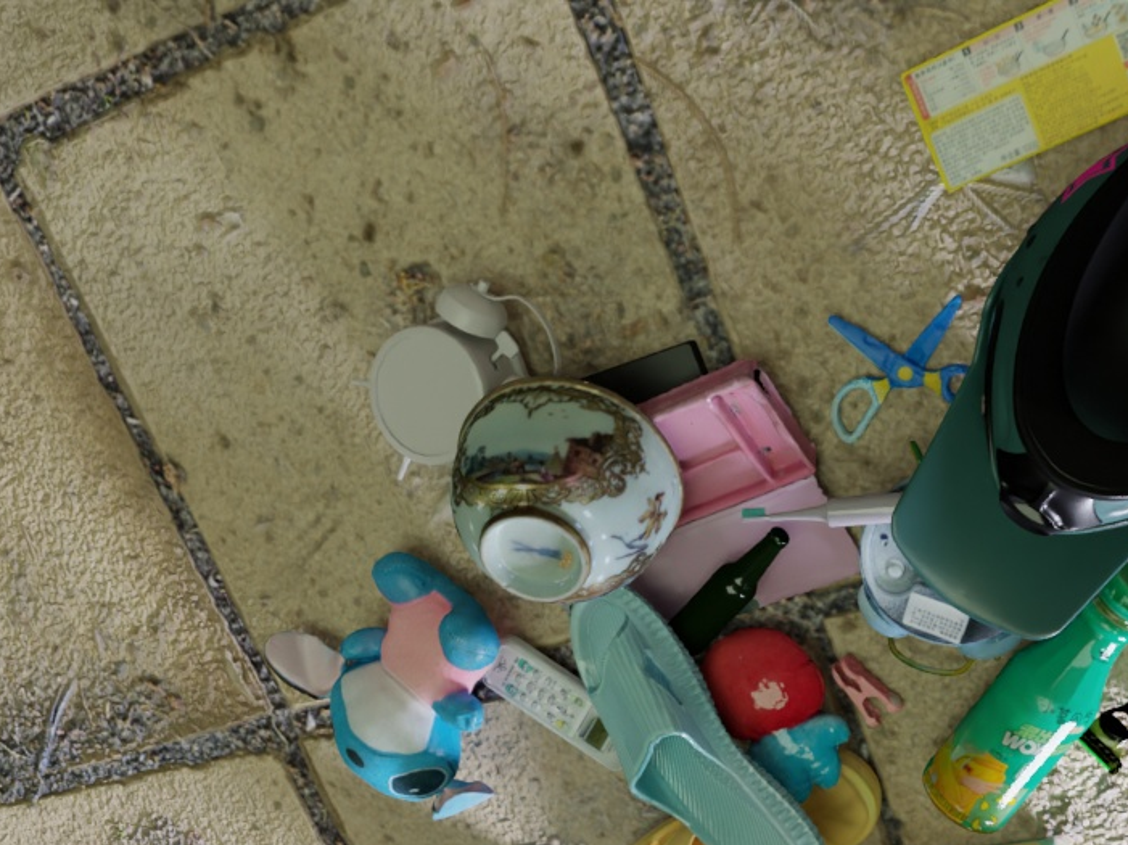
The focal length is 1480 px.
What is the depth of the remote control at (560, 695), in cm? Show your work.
Edges: (483, 677), (620, 768)
True size across the line of sight ≈ 12.6 cm
Size in the image = √((620 − 483)² + (768 − 677)²) = 164 px
Distance from the camera = focal length × true size ÷ size in the image = 1480 × 12.6 ÷ 164 = 113.7 cm
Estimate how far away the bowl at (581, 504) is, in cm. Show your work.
Edges: (451, 489), (683, 489)
True size across the line of sight ≈ 15.2 cm
Size in the image = 683 − 451 = 232 px
Distance from the camera = focal length × true size ÷ size in the image = 1480 × 15.2 ÷ 232 = 97.0 cm
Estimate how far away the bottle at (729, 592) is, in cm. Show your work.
Edges: (784, 529), (682, 642)
True size across the line of sight ≈ 10.6 cm
Size in the image = √((784 − 682)² + (642 − 529)²) = 152 px
Distance from the camera = focal length × true size ÷ size in the image = 1480 × 10.6 ÷ 152 = 103.2 cm
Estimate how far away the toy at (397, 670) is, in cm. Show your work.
Edges: (294, 630), (438, 820)
True size across the line of sight ≈ 18.2 cm
Size in the image = √((438 − 294)² + (820 − 630)²) = 238 px
Distance from the camera = focal length × true size ÷ size in the image = 1480 × 18.2 ÷ 238 = 113.2 cm
